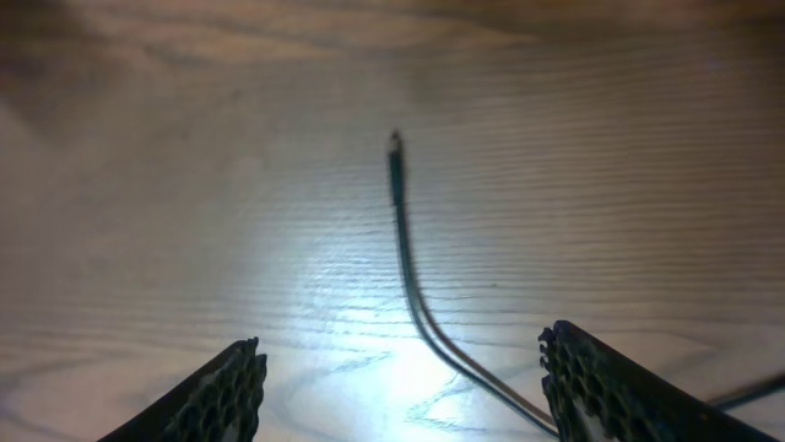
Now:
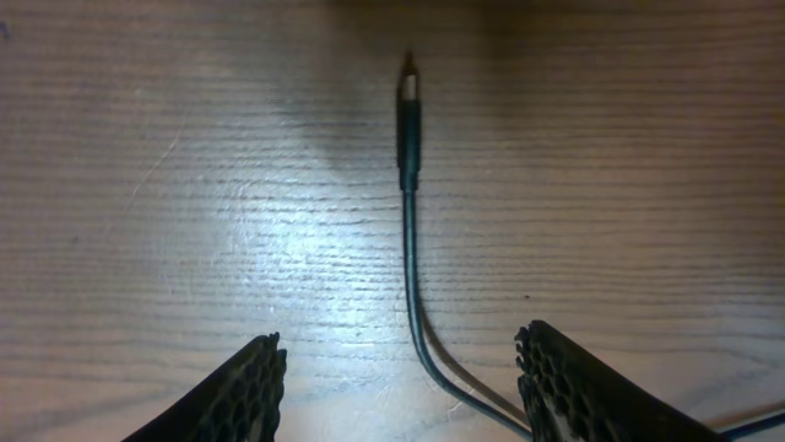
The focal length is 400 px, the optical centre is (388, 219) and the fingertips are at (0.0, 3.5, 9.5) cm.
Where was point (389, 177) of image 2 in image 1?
[389, 201]
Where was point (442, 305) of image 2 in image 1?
[433, 292]
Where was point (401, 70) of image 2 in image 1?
[390, 136]
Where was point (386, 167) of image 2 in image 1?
[387, 195]
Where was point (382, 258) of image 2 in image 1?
[388, 257]
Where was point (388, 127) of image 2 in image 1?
[386, 170]
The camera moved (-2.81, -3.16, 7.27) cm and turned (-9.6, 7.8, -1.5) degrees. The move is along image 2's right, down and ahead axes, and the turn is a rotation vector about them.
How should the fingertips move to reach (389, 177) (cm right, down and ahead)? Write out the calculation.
Same point in image 1: (389, 201)
Lens distortion: small
Corrected for the turn = (389, 201) rotated by (9.6, -7.8, 1.5) degrees = (335, 131)
Parallax in x = 335 - 389 = -54 px
Pixels from centre = 335 - 388 = -53 px
Depth = (focal length × move right - pixels from centre × move ahead) / parallax = (400 × (-2.81) - (-53) × 7.27) / (-54) = (-1124 - (-385.31)) / (-54) = -738.69 / (-54) = 13.7 cm
Right of the camera = (x - centre x) × depth / focal length = (389 - 388) × 13.7 / 400 = 0.0 cm
Down from the camera = (y - centre y) × depth / focal length = (177 - 219) × 13.7 / 400 = -1.4 cm
From the fingertips = (right, down, depth) - fingertips = (0.0, -1.4, 13.7) - (0.0, 3.5, 9.5) = (0.0, -4.9, 4.2) cm
Would the fingertips close on that exact spot? no
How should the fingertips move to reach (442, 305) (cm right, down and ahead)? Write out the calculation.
Same point in image 1: (433, 292)
Lens distortion: small
Corrected for the turn = (433, 292) rotated by (9.6, -7.8, 1.5) degrees = (377, 224)
Parallax in y = 224 - 305 = -81 px
Pixels from centre = 224 - 219 = 5 px
Depth = (focal length × move down - pixels from centre × move ahead) / parallax = (400 × (-3.16) - 5 × 7.27) / (-81) = (-1264 - 36.35) / (-81) = -1300.35 / (-81) = 16.1 cm
Right of the camera = (x - centre x) × depth / focal length = (442 - 388) × 16.1 / 400 = 2.2 cm
Down from the camera = (y - centre y) × depth / focal length = (305 - 219) × 16.1 / 400 = 3.5 cm
From the fingertips = (right, down, depth) - fingertips = (2.2, 3.5, 16.1) - (0.0, 3.5, 9.5) = (2.2, 0.0, 6.6) cm
Would the fingertips close on that exact spot? no
